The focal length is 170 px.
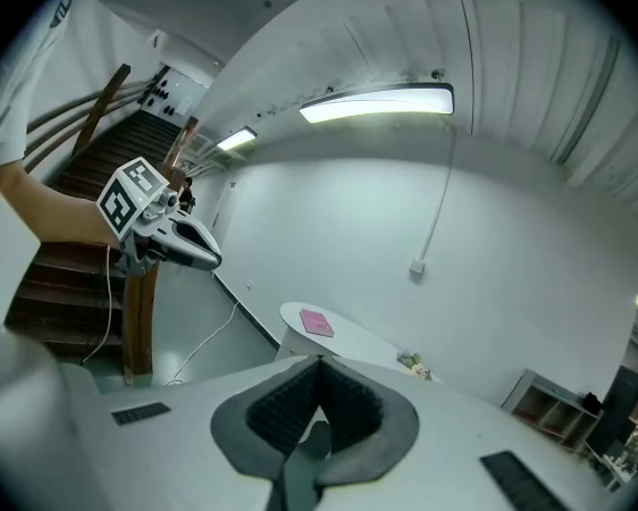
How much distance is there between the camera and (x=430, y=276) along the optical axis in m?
1.021

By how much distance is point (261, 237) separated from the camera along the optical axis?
2.094 meters

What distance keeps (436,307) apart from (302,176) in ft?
6.052

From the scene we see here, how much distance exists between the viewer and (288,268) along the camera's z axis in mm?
1730

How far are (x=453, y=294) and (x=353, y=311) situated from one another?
0.727 metres

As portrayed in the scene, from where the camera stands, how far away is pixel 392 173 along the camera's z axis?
1.321m

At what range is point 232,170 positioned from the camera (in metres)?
3.220

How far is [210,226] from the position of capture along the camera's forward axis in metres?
3.214

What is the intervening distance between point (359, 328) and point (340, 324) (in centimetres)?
16.2

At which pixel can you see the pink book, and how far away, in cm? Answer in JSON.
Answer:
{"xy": [316, 324], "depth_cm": 91.1}

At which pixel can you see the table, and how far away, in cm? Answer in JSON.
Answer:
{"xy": [344, 333], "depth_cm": 99.1}

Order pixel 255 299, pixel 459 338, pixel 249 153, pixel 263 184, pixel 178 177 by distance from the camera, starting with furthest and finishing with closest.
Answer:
pixel 249 153
pixel 263 184
pixel 255 299
pixel 459 338
pixel 178 177

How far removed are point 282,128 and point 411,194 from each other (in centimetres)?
192.3

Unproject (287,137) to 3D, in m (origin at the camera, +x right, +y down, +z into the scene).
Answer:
(-0.458, -1.706, 2.240)

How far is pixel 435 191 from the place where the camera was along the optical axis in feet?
3.615

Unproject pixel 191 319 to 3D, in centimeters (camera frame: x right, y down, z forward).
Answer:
(-132.1, 63.4, 146.7)

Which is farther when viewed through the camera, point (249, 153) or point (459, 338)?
point (249, 153)

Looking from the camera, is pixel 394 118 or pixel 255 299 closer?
pixel 394 118

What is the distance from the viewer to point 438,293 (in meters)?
0.969
